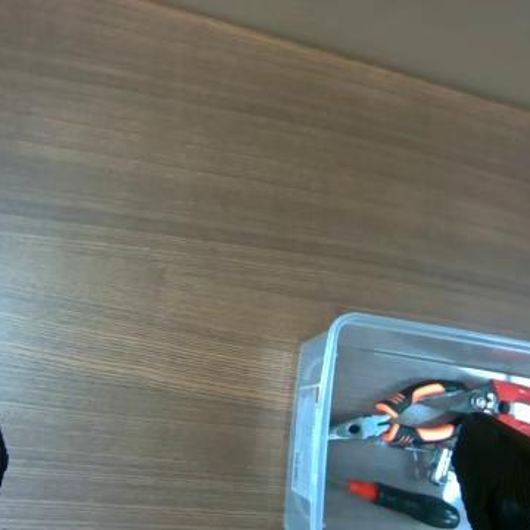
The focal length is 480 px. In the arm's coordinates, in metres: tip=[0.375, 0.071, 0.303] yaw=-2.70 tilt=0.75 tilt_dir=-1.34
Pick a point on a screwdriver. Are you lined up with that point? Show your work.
Screwdriver: at (427, 508)
Going straight down, the gripper lands at: (161, 407)
Error right in the picture ≈ 0.228 m
Error up in the picture ≈ -0.082 m
Picture right, in the arm's axes = (cos(yaw), sin(yaw)) = (cos(-2.70), sin(-2.70)) = (-0.904, -0.427)
Picture up, in the arm's axes = (-sin(yaw), cos(yaw)) = (0.427, -0.904)
Move = error right × picture right + error up × picture up = 0.228 × (-0.904, -0.427) + (-0.082) × (0.427, -0.904) = (-0.241, -0.023) m
Goal = tip + move = (0.375, 0.071) + (-0.241, -0.023) = (0.134, 0.048) m
Distance to move = √((-0.241)² + (-0.023)²) = 0.242 m
Lined up (within 0.02 m)? 0.242 ≥ 0.02, so no
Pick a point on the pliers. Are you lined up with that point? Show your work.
Pliers: at (489, 398)
Going straight down, the gripper lands at: (161, 407)
Error right in the picture ≈ 0.295 m
Error up in the picture ≈ 0.009 m
Picture right, in the arm's axes = (cos(yaw), sin(yaw)) = (cos(-2.70), sin(-2.70)) = (-0.904, -0.427)
Picture up, in the arm's axes = (-sin(yaw), cos(yaw)) = (0.427, -0.904)
Move = error right × picture right + error up × picture up = 0.295 × (-0.904, -0.427) + 0.009 × (0.427, -0.904) = (-0.263, -0.134) m
Goal = tip + move = (0.375, 0.071) + (-0.263, -0.134) = (0.112, -0.063) m
Distance to move = √((-0.263)² + (-0.134)²) = 0.295 m
Lined up (within 0.02 m)? 0.295 ≥ 0.02, so no
